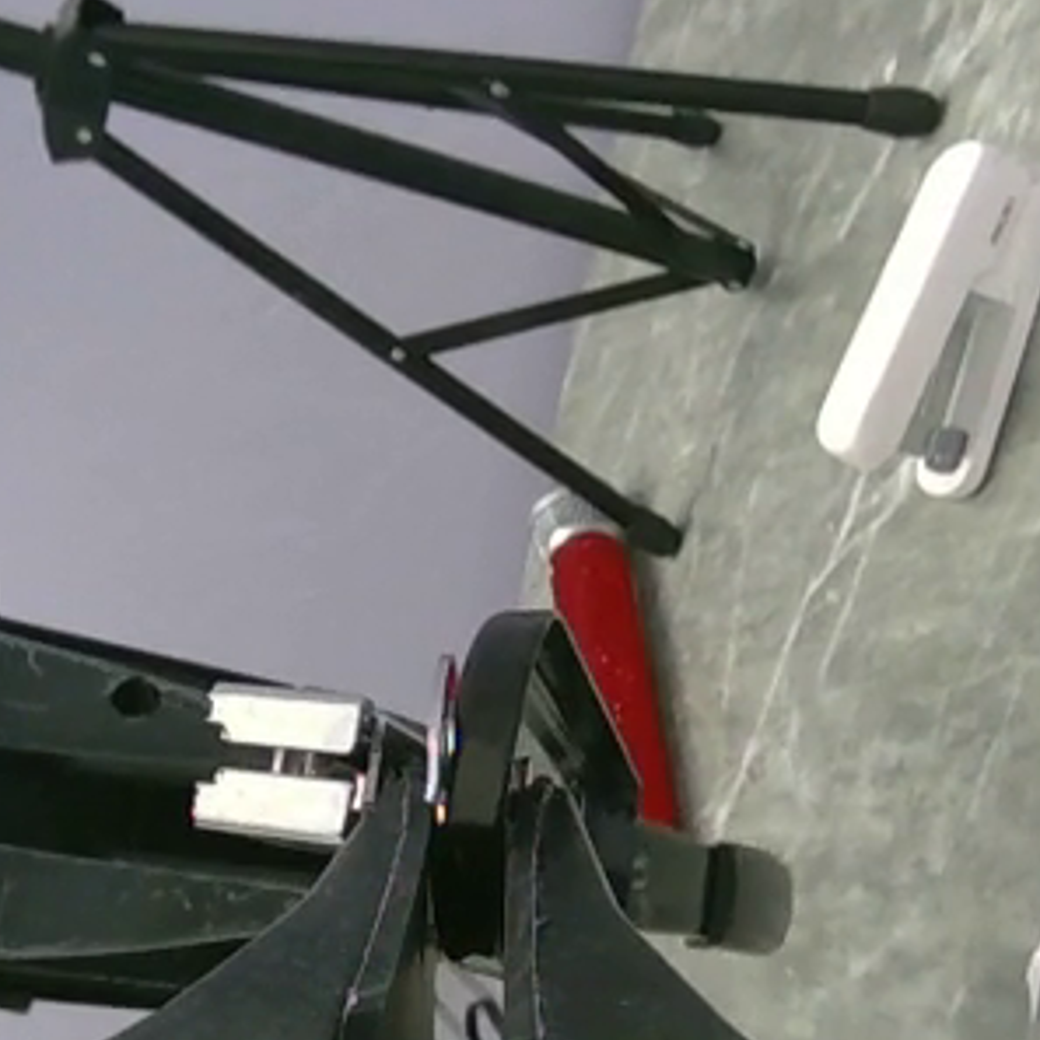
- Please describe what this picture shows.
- The picture shows a gripper close to a red object with a silver mesh end, with the legs of a black tripod and a white stapler nearby.
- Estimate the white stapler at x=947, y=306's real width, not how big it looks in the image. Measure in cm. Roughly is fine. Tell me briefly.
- Just about 5 cm.
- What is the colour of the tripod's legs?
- Black
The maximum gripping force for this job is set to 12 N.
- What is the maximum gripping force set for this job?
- 12 N
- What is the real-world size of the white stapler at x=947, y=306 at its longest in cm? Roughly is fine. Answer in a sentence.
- It comes to about 10 cm.
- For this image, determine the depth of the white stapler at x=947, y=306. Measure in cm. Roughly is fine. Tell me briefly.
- 42 cm.
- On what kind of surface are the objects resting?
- A grey-green, marble-patterned surface
